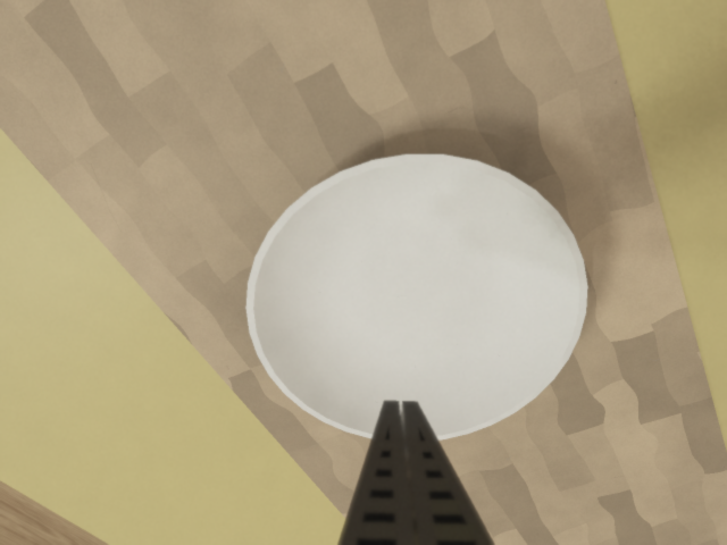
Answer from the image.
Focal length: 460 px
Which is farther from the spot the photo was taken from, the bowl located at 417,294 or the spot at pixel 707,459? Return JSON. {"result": "spot at pixel 707,459"}
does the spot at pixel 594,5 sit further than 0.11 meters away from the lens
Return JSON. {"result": true}
